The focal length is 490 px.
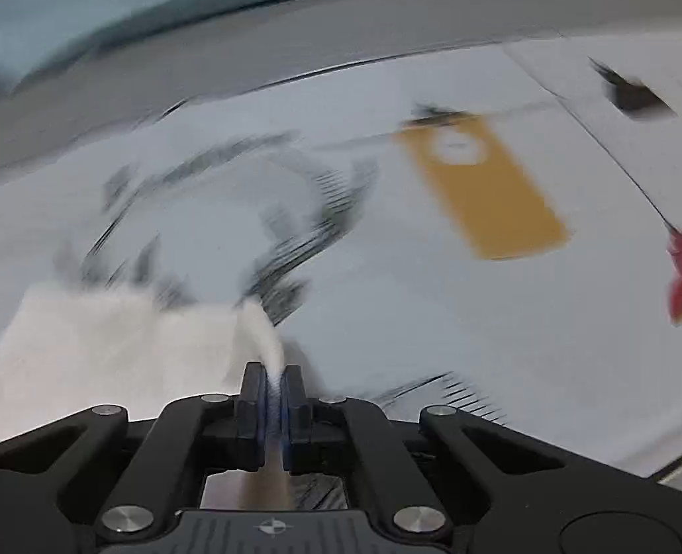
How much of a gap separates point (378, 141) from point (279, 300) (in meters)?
0.123

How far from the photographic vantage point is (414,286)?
0.235m

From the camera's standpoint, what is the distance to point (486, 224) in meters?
0.254

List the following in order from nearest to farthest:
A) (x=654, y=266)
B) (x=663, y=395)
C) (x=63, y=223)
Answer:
(x=663, y=395) < (x=654, y=266) < (x=63, y=223)

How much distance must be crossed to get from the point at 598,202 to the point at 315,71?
0.218 metres

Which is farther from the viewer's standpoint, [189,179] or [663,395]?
[189,179]

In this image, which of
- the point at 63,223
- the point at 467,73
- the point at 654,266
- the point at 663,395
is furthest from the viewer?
the point at 467,73

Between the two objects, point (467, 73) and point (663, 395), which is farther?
point (467, 73)

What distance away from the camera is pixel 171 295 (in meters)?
0.238

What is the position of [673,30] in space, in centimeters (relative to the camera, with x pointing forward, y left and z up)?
(38.9, -36.4, 25.1)

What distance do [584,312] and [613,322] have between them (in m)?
0.016

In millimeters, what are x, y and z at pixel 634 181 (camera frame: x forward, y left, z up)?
(269, -188, 57)

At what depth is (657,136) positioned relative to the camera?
0.959 ft

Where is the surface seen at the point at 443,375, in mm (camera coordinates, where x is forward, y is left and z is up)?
(209, -45, -42)

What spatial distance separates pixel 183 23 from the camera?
41.2 centimetres

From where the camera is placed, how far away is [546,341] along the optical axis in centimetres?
21.4

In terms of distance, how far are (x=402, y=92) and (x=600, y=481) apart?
302 mm

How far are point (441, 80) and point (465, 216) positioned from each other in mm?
130

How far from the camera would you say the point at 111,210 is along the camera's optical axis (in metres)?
0.275

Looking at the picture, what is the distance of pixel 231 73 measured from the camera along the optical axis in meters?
0.350

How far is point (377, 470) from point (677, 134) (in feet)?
1.170

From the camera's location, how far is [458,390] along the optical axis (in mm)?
204

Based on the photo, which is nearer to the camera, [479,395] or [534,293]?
[479,395]
